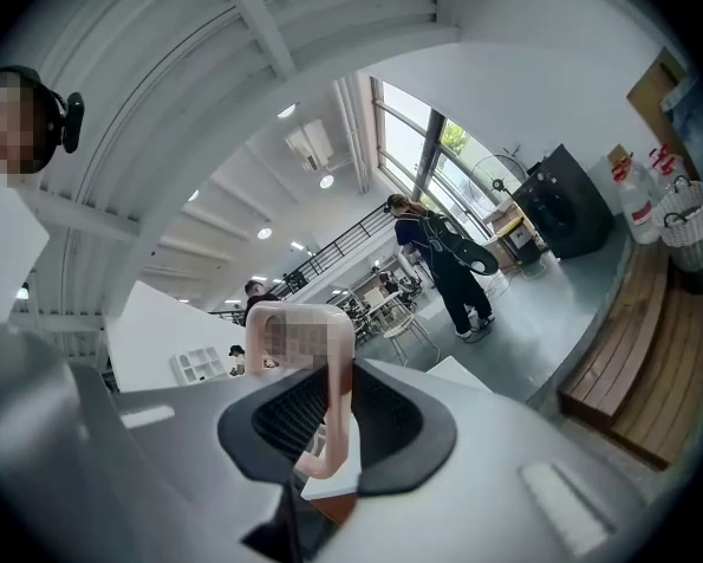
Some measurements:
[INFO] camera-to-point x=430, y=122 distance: 2.40 m
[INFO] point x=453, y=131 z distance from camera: 2.31 m
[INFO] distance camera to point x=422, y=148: 3.32 m
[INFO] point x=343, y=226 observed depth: 6.90 m
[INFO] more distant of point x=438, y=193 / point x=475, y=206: point x=438, y=193
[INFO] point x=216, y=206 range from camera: 4.78 m
